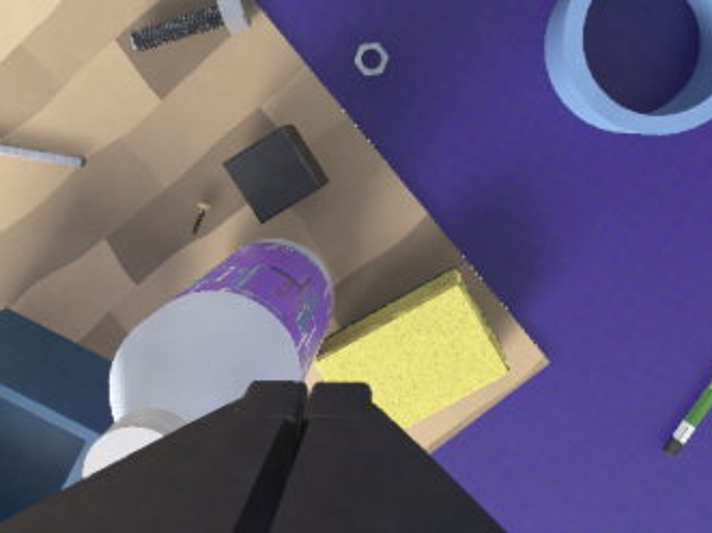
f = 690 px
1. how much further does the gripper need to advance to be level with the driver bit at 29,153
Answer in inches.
Approx. 10.4 in.
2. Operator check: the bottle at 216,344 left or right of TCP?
The bottle at 216,344? left.
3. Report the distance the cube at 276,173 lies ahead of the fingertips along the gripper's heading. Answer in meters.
I'd say 0.232 m.
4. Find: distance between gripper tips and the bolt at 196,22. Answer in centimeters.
It measures 28.9 cm.
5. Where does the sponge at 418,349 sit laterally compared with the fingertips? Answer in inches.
About 0.9 in to the right.
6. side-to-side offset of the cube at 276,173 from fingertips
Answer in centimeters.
About 4.8 cm to the left, I think.
